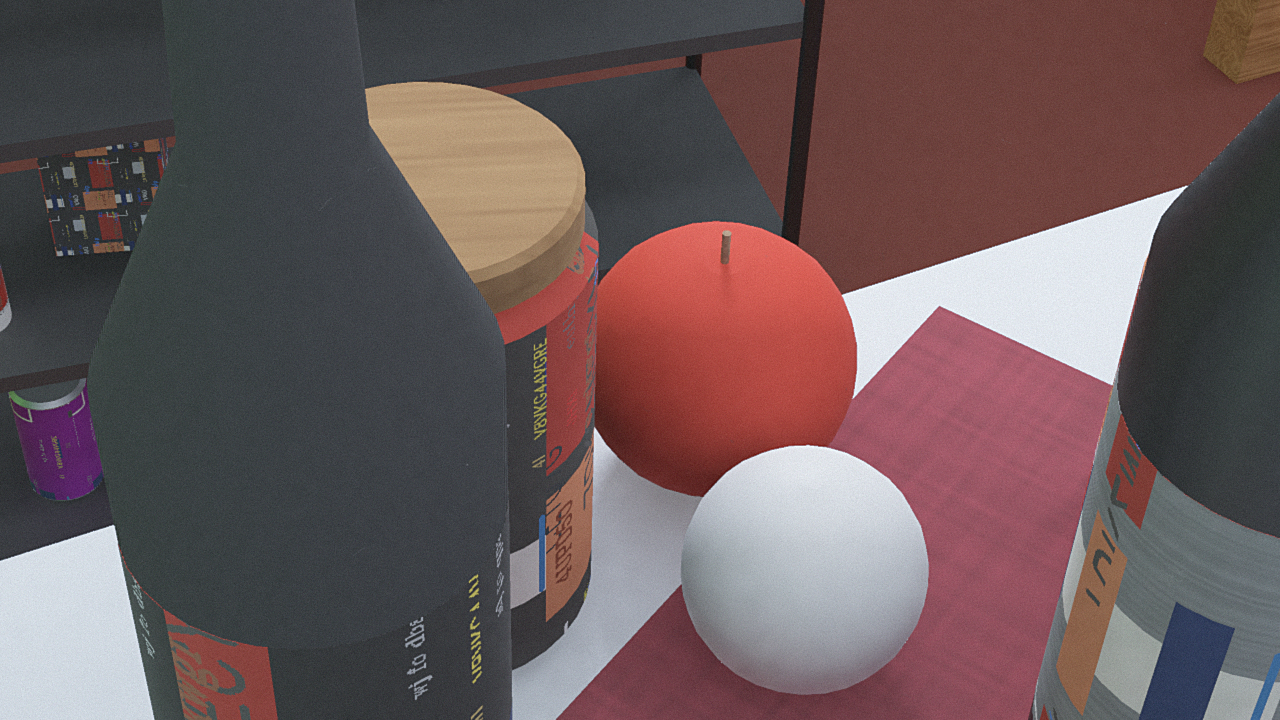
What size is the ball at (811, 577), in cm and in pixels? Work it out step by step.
Physical span: about 6.4 cm
Edges: (717, 482), (892, 658)
Span in pixels = sqrt((892 - 717)^2 + (658 - 482)^2) = 248 px
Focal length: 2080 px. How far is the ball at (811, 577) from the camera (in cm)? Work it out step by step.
Distance = focal length * physical span / span in pixels = 2080 * 6.4 / 248 = 53.7 cm
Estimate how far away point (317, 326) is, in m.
0.344
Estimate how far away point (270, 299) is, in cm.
34.1
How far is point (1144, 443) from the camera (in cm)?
42.1
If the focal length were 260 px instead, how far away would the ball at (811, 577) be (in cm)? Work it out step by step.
Distance = focal length * physical span / span in pixels = 260 * 6.4 / 248 = 6.7 cm
